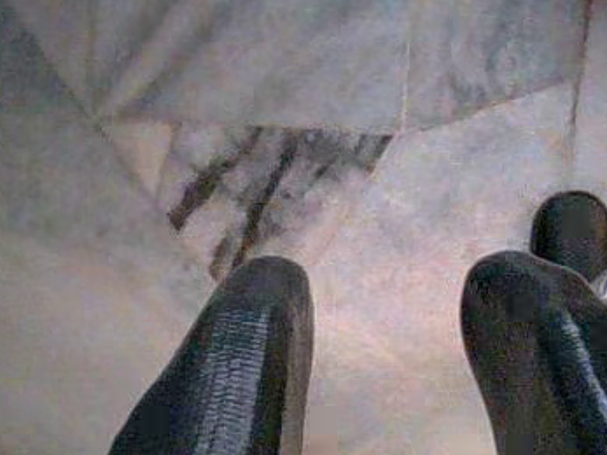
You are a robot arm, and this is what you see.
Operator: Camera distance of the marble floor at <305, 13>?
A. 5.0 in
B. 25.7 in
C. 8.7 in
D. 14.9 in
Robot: B
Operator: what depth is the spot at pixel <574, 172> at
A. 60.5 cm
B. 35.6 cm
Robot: A
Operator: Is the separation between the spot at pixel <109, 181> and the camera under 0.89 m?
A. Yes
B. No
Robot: A
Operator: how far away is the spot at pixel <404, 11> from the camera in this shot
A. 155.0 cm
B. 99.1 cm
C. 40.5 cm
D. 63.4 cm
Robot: D
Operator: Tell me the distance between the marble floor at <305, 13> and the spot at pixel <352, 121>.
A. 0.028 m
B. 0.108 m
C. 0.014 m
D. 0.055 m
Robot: B
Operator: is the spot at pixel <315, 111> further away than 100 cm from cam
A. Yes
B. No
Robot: B
